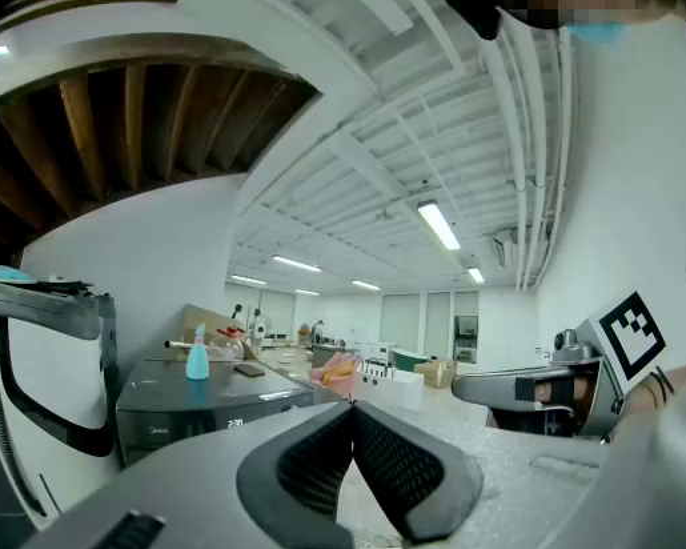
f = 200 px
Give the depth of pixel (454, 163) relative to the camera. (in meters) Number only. 1.68
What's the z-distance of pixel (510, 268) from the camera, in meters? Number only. 3.70
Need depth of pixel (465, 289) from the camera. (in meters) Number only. 4.98
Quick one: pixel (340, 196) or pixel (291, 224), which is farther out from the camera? pixel (291, 224)
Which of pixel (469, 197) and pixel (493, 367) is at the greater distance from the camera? pixel (493, 367)
